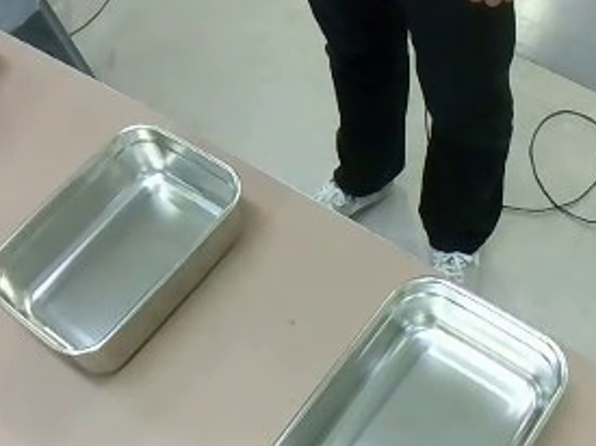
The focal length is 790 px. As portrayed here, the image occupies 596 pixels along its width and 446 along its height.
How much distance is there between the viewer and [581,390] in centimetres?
50.8

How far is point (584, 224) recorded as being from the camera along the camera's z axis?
5.324 ft

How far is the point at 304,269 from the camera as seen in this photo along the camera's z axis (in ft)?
1.935

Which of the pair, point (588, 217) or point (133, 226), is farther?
point (588, 217)

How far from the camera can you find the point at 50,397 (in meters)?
0.549

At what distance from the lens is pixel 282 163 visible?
71.61 inches

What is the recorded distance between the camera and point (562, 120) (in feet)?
5.889

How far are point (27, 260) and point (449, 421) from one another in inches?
13.33

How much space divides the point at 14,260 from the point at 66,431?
0.455 ft

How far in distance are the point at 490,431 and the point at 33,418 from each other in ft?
1.074

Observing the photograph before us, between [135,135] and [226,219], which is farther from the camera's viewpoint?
[135,135]

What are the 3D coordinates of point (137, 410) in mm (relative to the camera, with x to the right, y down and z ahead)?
(-114, 132, 538)

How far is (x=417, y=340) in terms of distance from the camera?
1.753ft

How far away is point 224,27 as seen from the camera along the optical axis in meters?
2.122

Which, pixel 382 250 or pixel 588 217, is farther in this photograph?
pixel 588 217

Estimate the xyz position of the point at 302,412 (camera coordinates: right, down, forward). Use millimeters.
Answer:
(3, 116, 469)

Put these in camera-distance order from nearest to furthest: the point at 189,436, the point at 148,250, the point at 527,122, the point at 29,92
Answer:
1. the point at 189,436
2. the point at 148,250
3. the point at 29,92
4. the point at 527,122

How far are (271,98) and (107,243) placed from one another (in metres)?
1.366

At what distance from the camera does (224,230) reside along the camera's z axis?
0.567 metres

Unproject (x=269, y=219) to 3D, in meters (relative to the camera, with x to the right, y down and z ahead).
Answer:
(-0.022, -0.003, 0.619)

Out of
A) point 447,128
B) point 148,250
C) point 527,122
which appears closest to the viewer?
point 148,250

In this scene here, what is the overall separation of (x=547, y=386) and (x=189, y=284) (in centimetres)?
26.3

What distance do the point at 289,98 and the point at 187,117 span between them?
25.8cm
